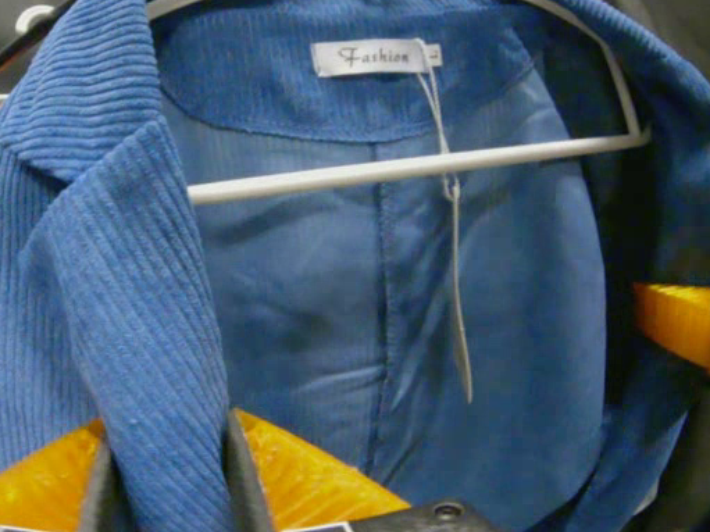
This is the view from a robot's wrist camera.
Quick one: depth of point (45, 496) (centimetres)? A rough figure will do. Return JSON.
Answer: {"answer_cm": 7}
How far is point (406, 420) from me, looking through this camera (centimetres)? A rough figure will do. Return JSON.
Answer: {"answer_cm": 18}
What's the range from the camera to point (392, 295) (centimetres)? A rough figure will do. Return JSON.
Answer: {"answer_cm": 17}
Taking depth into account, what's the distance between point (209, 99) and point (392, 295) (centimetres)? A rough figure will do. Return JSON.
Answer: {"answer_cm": 10}
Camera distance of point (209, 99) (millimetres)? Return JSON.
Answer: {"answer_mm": 137}
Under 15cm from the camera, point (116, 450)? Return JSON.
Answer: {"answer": true}
